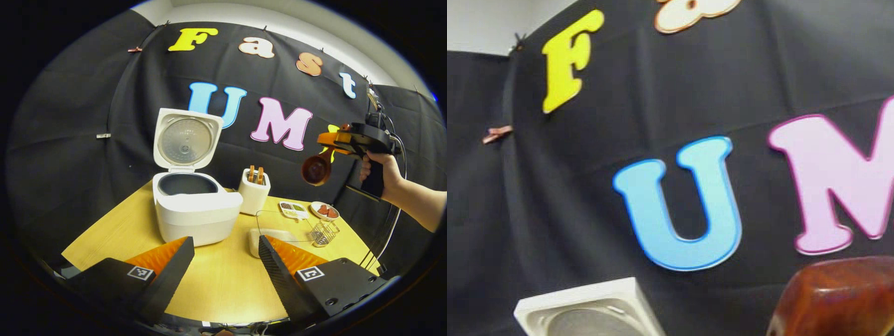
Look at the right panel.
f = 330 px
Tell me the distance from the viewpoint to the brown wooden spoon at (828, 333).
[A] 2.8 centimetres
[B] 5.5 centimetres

[B]

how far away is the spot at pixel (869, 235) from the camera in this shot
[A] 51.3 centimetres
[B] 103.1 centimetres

[A]

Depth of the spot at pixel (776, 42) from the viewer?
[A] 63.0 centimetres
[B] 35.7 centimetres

[A]

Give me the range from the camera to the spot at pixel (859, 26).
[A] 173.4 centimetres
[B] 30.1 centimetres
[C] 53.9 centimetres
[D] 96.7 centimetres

[C]

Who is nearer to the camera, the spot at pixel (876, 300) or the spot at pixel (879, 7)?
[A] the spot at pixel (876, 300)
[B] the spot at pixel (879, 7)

[A]

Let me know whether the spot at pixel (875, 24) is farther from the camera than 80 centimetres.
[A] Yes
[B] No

[B]

